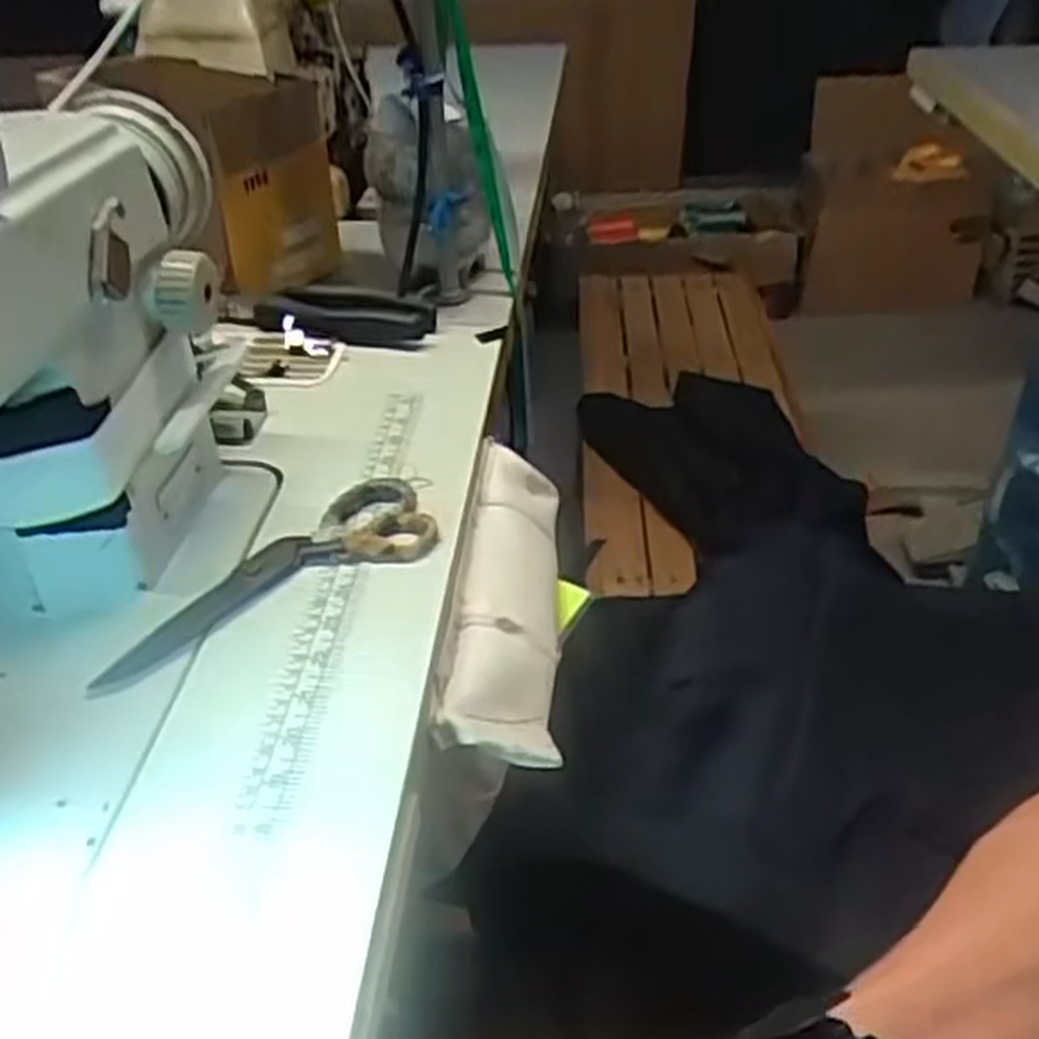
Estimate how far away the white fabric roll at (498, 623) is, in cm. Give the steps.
Edge pixels: (494, 441), (498, 758)
Physical size across the line of sight ≈ 17.7 cm
Size in pixels = √((498 - 494)² + (758 - 441)²) = 317 px
Focal length ≈ 1030 px
Depth = focal length × physical size / size in pixels = 1030 × 17.7 / 317 = 57.5 cm
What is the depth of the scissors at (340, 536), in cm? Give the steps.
Edge pixels: (90, 684), (438, 533)
Physical size across the line of sight ≈ 19.6 cm
Size in pixels = √((438 - 90)² + (684 - 533)²) = 379 px
Depth = focal length × physical size / size in pixels = 1030 × 19.6 / 379 = 53.3 cm
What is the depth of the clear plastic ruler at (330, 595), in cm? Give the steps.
Edge pixels: (403, 393), (254, 836)
Physical size across the line of sight ≈ 25.2 cm
Size in pixels = √((403 - 254)² + (836 - 393)²) = 467 px
Depth = focal length × physical size / size in pixels = 1030 × 25.2 / 467 = 55.6 cm
